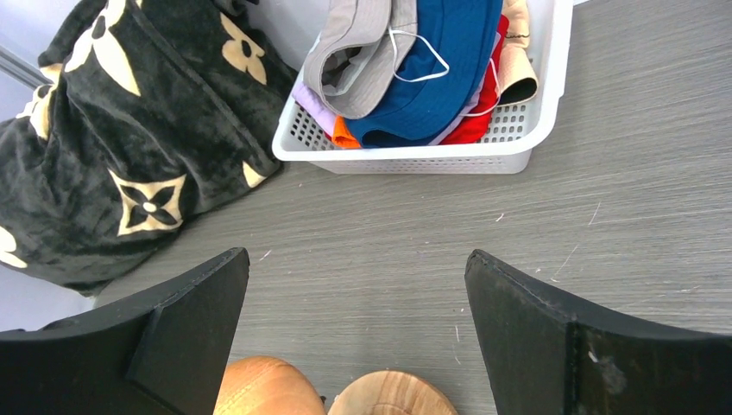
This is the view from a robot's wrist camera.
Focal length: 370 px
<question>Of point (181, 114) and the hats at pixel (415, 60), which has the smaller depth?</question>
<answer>the hats at pixel (415, 60)</answer>
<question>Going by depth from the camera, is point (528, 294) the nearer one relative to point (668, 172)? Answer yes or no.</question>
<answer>yes</answer>
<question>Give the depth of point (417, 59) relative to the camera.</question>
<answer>43.5 cm</answer>
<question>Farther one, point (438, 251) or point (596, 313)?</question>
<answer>point (438, 251)</answer>
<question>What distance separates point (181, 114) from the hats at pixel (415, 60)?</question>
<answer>32.1 cm</answer>
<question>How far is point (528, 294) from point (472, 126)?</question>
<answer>39.7 cm</answer>
